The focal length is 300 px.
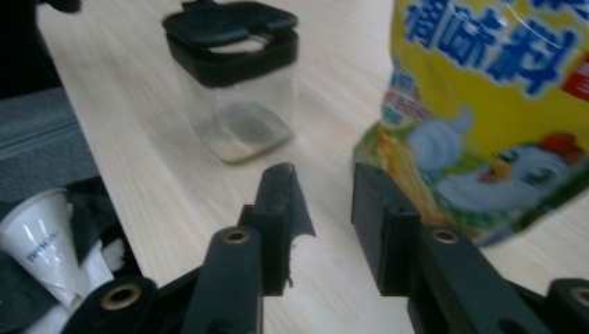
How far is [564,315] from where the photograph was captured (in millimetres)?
53

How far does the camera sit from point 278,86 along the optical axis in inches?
8.07

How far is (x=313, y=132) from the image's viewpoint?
0.845ft

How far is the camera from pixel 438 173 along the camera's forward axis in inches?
5.57

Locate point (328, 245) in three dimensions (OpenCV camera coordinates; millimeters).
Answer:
(21, 48, 184)

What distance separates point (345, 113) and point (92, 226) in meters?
0.247

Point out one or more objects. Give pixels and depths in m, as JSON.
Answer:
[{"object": "jar", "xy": [232, 77], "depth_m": 0.178}, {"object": "pouch", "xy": [500, 105], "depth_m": 0.114}, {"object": "white paper cone", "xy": [42, 230], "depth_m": 0.247}]

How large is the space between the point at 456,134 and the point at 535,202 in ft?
0.144

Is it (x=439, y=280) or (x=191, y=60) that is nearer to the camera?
(x=439, y=280)

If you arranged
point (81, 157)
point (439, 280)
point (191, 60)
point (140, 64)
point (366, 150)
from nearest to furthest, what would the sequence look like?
point (439, 280) → point (191, 60) → point (366, 150) → point (140, 64) → point (81, 157)

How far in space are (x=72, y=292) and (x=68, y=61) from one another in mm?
254

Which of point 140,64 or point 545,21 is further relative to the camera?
point 140,64

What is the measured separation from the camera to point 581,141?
0.344ft

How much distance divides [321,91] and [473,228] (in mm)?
200

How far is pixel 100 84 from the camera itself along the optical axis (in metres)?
0.303

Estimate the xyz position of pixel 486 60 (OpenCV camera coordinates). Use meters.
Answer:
(0.074, -0.041, 0.115)

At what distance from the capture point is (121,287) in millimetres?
58

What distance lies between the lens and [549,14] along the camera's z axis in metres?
0.101
